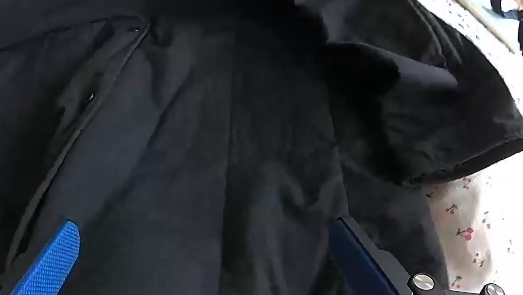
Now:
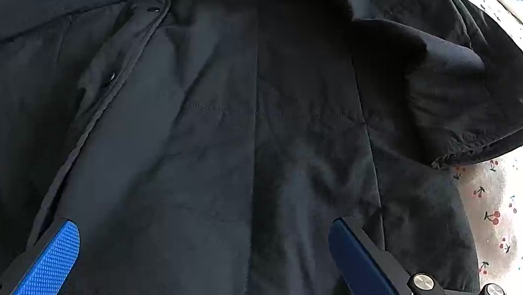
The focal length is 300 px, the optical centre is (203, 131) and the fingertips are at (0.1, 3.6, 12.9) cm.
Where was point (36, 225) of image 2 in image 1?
[15, 241]
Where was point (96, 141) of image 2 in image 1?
[74, 161]
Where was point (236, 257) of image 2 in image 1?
[207, 273]
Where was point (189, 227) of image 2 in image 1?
[161, 243]
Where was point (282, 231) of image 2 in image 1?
[252, 249]
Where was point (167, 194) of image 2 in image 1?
[139, 213]
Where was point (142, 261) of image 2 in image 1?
[116, 275]
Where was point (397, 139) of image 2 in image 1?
[368, 159]
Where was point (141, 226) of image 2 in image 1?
[115, 243]
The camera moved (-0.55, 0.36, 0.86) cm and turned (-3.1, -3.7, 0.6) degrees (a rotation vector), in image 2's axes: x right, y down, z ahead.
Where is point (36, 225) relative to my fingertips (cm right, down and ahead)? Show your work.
Match in image 1: (15, 241)
Lens distortion: too large to triangulate
Depth by eye ~ 15.1 cm
Right of the camera ~ -9.8 cm
Down from the camera ~ 5.5 cm
Offset = (right, down, depth) - fingertips = (-9.8, 5.5, 15.1) - (0.1, 3.6, 12.9) = (-9.9, 1.9, 2.2) cm
Between the fingers? no
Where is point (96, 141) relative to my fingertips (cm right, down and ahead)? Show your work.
Match in image 1: (74, 161)
Lens distortion: small
Without the rotation = (74, 161) rotated by (3.1, 3.7, -0.6) degrees = (97, 145)
Disparity in y = 145 - 141 = 4 px, too small to triangulate
Depth by eye ~ 19.2 cm
Right of the camera ~ -7.1 cm
Down from the camera ~ 0.7 cm
Offset = (right, down, depth) - fingertips = (-7.1, 0.7, 19.2) - (0.1, 3.6, 12.9) = (-7.2, -2.9, 6.3) cm
Between the fingers? no
